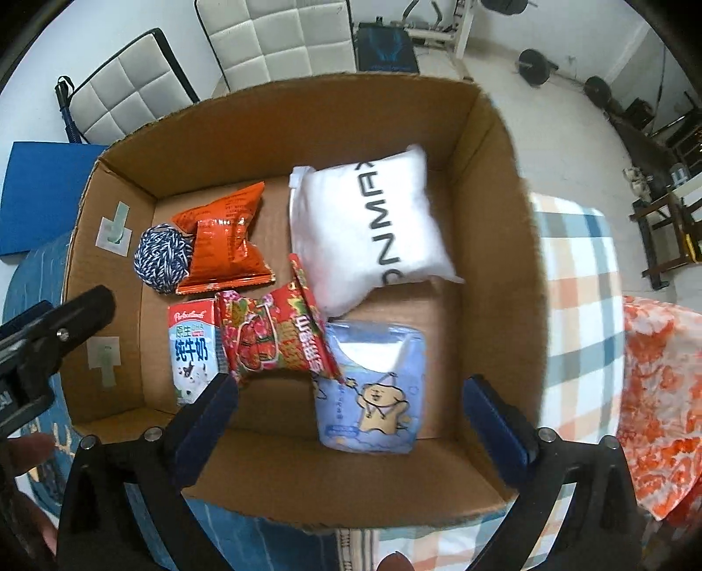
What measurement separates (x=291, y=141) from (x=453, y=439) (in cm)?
25.8

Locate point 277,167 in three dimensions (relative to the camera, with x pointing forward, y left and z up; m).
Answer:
(0.203, 0.061, 0.109)

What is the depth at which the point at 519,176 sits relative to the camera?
4.34 inches

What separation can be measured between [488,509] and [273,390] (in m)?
0.16

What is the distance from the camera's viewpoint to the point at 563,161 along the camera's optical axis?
0.98 m

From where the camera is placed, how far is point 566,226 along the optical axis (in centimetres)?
17.7

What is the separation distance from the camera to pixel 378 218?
0.16 m

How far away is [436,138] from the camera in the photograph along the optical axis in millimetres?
171

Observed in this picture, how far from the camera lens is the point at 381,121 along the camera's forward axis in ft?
0.53

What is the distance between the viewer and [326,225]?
16.6cm

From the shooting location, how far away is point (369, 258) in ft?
0.52

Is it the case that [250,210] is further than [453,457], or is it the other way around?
[250,210]

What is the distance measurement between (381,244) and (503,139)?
0.326 feet

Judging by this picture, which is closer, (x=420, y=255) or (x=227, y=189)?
(x=420, y=255)

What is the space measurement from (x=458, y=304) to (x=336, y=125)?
15.8 centimetres

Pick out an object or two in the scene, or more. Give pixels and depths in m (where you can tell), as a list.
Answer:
- open cardboard box (499, 185): 0.129 m
- orange snack bag (226, 240): 0.175 m
- blue-and-white yarn ball (161, 257): 0.180 m
- orange floral cloth (662, 395)
- milk carton (191, 351): 0.165 m
- plaid sheet (574, 307): 0.165 m

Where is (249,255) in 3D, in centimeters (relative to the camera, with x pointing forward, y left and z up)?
(18.1, 7.0, 3.0)

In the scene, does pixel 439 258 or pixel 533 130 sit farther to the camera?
pixel 533 130
